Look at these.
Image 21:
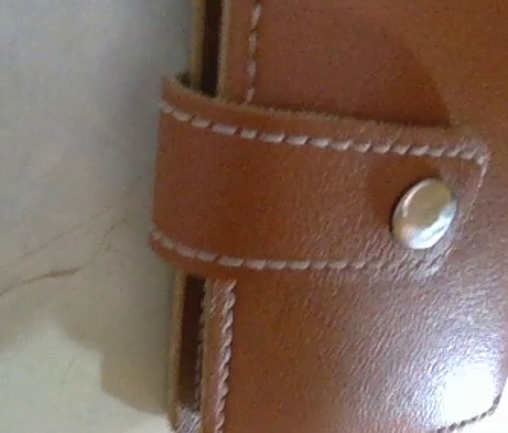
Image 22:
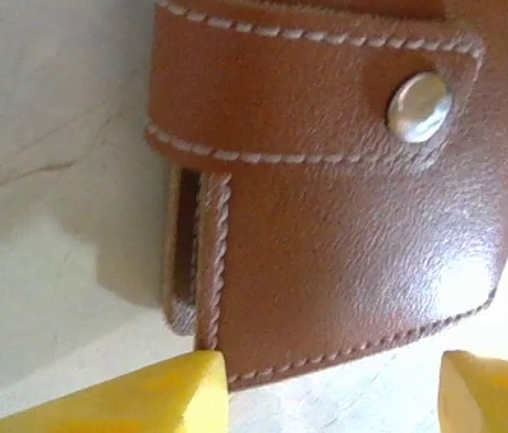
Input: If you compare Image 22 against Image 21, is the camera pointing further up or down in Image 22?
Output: Down
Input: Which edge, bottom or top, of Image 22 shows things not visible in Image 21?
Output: Bottom
